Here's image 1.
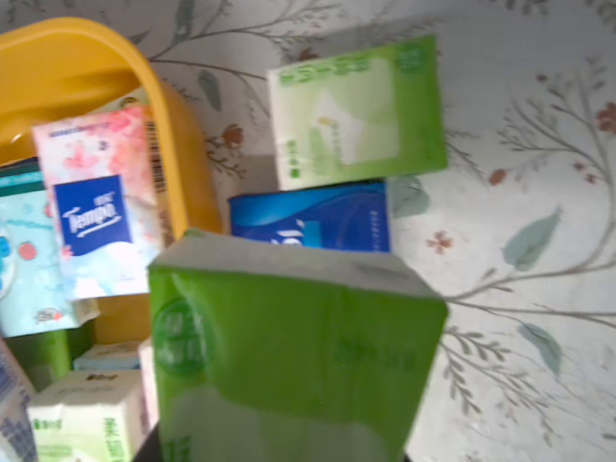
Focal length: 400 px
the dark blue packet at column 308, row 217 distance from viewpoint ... 181 mm
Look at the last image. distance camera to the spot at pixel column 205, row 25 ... 205 mm
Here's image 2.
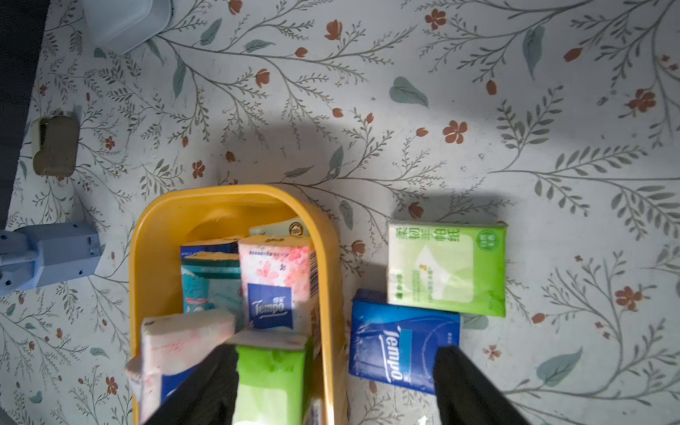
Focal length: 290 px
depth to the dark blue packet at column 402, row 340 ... 204 mm
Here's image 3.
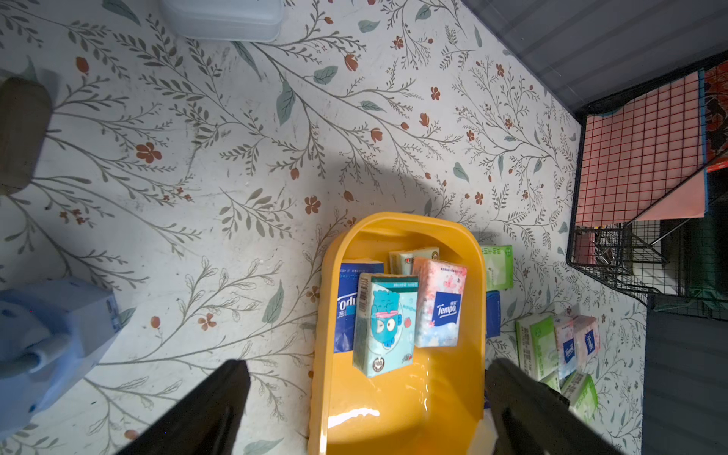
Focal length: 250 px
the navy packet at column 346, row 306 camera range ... 214 mm
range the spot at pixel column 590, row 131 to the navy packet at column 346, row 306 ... 550 mm
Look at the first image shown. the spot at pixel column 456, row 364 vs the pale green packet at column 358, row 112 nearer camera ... The pale green packet at column 358, row 112
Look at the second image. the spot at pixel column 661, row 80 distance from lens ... 174 mm
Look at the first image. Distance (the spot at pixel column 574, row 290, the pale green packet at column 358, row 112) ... 125 mm
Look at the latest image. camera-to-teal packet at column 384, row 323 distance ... 204 mm
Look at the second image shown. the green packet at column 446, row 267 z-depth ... 192 mm
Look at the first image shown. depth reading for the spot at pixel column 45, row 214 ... 173 mm
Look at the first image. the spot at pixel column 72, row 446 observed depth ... 176 mm
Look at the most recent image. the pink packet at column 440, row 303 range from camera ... 230 mm
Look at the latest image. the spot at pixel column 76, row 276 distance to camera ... 166 mm
